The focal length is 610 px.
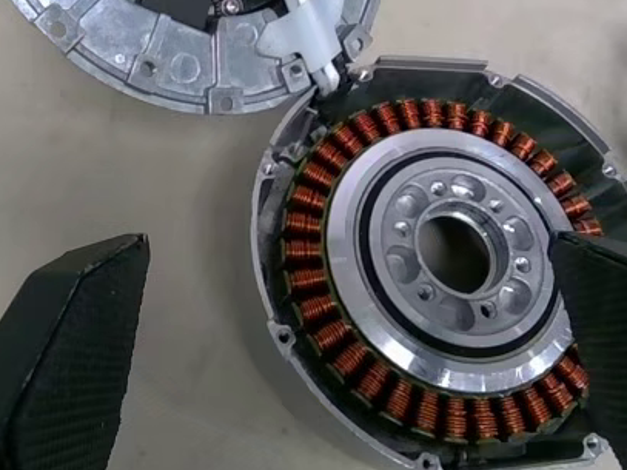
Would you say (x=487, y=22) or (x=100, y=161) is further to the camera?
(x=487, y=22)

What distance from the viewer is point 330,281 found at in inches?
5.00

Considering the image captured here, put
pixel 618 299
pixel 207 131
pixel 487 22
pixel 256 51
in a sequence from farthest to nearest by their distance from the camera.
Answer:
pixel 487 22 > pixel 207 131 > pixel 256 51 > pixel 618 299

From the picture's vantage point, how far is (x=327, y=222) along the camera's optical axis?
0.429 ft

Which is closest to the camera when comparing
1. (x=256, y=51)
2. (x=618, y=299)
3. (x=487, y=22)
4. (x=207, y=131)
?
(x=618, y=299)

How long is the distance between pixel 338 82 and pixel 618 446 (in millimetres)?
87

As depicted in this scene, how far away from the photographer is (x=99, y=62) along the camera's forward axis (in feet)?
0.366

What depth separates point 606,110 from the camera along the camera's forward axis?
19.4cm

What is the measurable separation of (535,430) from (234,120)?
0.100m

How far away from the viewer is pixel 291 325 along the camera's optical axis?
0.126m

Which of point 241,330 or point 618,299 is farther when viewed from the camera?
point 241,330

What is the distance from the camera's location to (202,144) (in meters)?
0.154

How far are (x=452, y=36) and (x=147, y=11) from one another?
0.349 ft

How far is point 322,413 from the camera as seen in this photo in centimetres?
14.0

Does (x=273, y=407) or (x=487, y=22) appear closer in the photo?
(x=273, y=407)

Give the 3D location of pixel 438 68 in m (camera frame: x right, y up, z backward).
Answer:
(0.030, 0.040, -0.145)

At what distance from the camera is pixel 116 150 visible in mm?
147

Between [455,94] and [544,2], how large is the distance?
80 millimetres

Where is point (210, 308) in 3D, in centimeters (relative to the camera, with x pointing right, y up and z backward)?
(-2.4, -1.7, -14.1)

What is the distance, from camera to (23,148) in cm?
14.1

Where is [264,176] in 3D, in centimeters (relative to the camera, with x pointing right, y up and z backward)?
(-1.0, 1.2, -12.6)

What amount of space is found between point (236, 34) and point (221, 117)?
0.037m

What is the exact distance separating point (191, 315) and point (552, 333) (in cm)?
7.9
